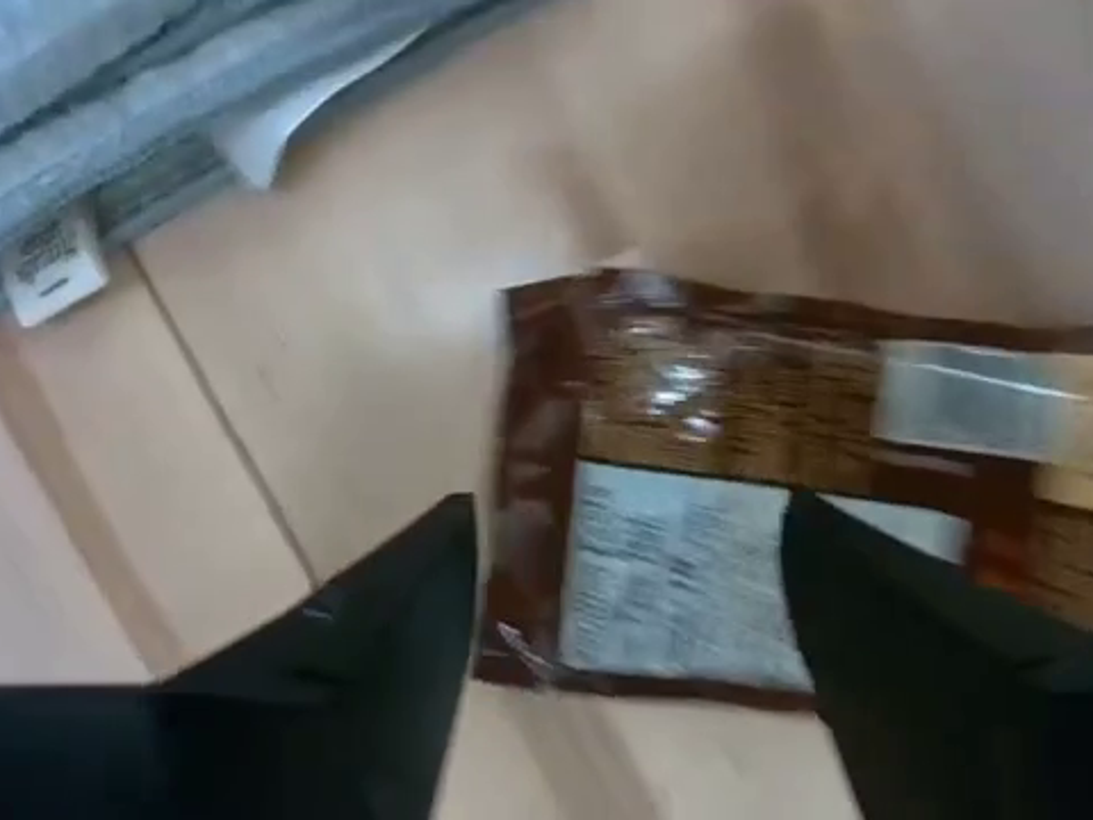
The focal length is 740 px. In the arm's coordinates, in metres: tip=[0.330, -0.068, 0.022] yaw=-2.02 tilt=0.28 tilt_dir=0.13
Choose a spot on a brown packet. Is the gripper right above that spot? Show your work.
Brown packet: pixel (1041, 452)
Where the gripper would land: (652, 503)
Error right in the image: about 0.061 m
Error up in the image: about 0.009 m
Image right, in the arm's axes = (cos(yaw), sin(yaw)) = (cos(-2.02), sin(-2.02)) = (-0.434, -0.901)
Image up, in the arm's axes = (-sin(yaw), cos(yaw)) = (0.901, -0.434)
Move = error right * image right + error up * image up = 0.061 * (-0.434, -0.901) + 0.009 * (0.901, -0.434) = (-0.018, -0.059) m
Goal = tip + move = (0.330, -0.068) + (-0.018, -0.059) = (0.312, -0.127) m
Distance to move = sqrt((-0.018)^2 + (-0.059)^2) = 0.062 m
Lined up (within 0.02 m)? 0.062 >= 0.02, so no
